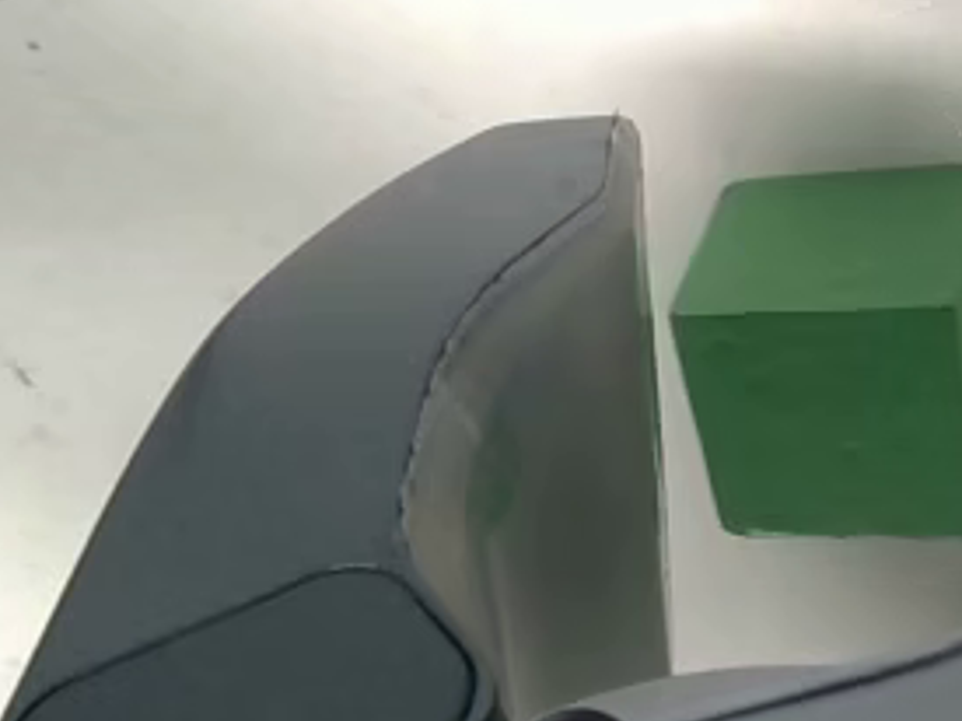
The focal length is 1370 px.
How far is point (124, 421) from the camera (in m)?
0.289
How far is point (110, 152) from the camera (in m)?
0.251
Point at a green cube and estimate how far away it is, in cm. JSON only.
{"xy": [837, 292], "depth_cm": 18.1}
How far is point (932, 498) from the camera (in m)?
0.188
